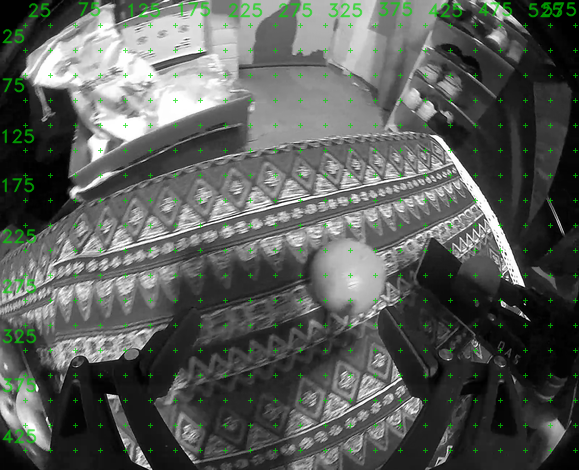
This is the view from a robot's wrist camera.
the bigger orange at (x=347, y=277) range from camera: 0.154 meters
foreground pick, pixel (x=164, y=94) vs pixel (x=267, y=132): pixel (x=164, y=94)
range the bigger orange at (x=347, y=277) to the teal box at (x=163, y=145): 0.341 meters
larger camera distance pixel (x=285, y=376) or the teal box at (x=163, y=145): the teal box at (x=163, y=145)
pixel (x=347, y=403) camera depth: 0.152 meters
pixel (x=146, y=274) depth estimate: 0.167 meters
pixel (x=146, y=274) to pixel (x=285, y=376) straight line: 0.148 meters
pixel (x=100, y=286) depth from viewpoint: 0.145 meters
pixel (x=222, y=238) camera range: 0.195 meters
